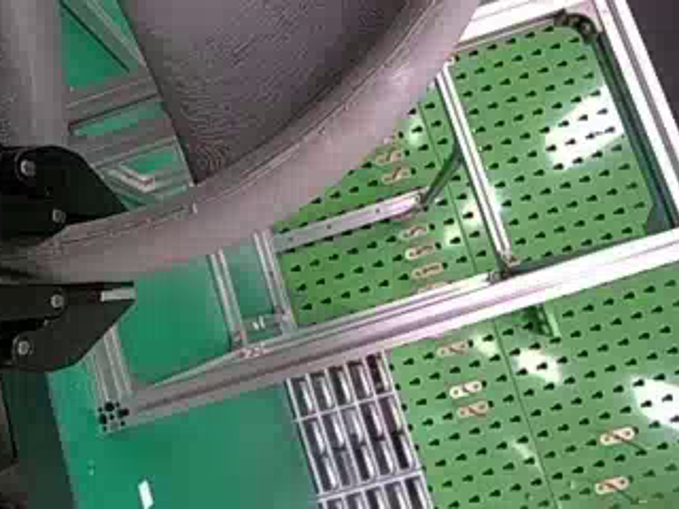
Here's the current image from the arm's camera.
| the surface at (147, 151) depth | 346 millimetres. |
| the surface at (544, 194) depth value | 1161 millimetres. |
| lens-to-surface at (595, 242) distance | 1143 millimetres. |
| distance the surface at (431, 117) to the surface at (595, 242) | 507 millimetres. |
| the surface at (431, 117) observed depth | 1187 millimetres. |
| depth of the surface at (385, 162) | 1178 millimetres. |
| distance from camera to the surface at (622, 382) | 1109 millimetres. |
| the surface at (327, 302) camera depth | 1145 millimetres. |
